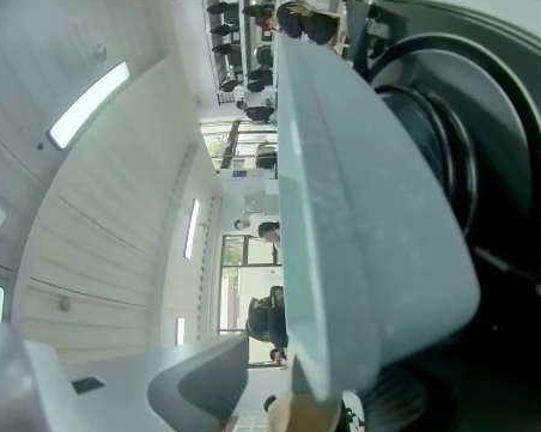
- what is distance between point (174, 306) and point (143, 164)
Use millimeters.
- The straight-line distance between point (174, 306) and point (143, 164) is 2424 mm.
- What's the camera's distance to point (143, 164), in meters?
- Point (143, 164) lies at roughly 2.52 m from the camera.
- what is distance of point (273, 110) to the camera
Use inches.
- Along the camera's viewing axis, point (273, 110) is 166 in out.
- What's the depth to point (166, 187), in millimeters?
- The distance between the lens and point (166, 187) is 3168 mm.
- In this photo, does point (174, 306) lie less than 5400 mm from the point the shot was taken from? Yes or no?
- yes
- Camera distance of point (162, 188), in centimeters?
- Point (162, 188) lies at roughly 303 cm from the camera.
